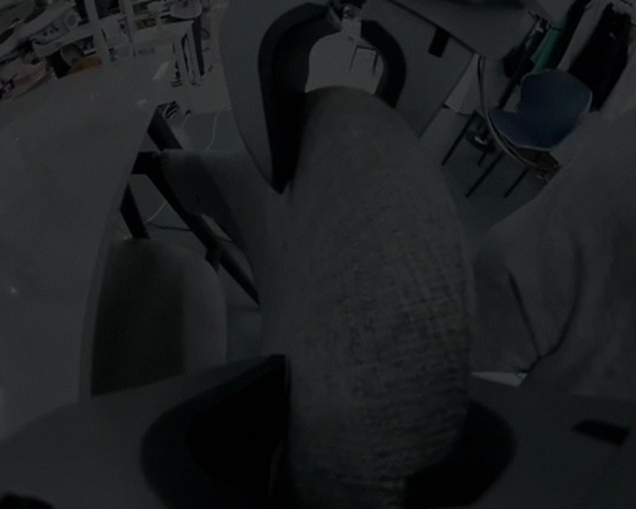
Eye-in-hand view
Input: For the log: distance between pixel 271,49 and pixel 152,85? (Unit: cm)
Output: Roughly 25.3 cm
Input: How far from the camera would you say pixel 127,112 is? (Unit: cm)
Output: Roughly 19.5 cm
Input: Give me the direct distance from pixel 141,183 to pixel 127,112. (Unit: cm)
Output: Roughly 120.8 cm
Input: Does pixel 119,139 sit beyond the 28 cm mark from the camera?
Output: No
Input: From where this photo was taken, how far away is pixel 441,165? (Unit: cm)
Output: Roughly 141.1 cm
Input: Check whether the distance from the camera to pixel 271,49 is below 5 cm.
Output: No
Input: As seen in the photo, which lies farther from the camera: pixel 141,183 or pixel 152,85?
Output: Pixel 141,183
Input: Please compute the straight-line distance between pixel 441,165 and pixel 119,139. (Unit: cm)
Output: Roughly 164.8 cm
